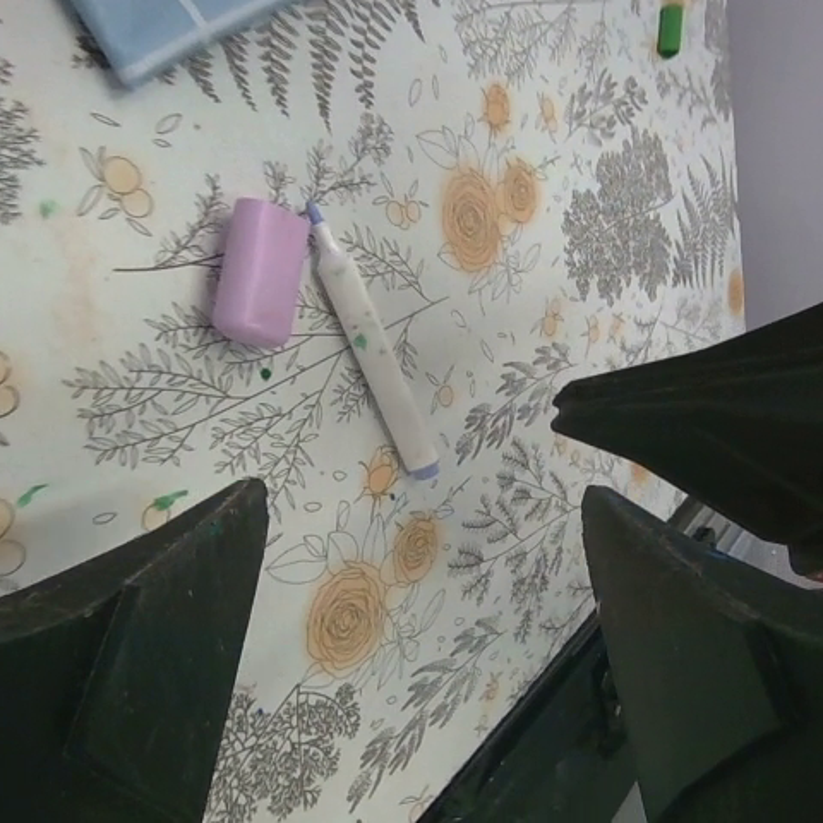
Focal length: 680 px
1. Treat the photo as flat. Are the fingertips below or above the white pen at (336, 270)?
Below.
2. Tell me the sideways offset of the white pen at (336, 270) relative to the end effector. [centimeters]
Left: 3.1 cm.
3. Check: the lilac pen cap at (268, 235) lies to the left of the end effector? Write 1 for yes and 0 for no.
1
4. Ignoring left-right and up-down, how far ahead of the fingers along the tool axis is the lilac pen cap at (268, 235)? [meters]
About 0.080 m.
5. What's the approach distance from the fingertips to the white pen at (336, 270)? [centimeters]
About 10.3 cm.
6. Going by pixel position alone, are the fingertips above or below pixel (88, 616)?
Above.
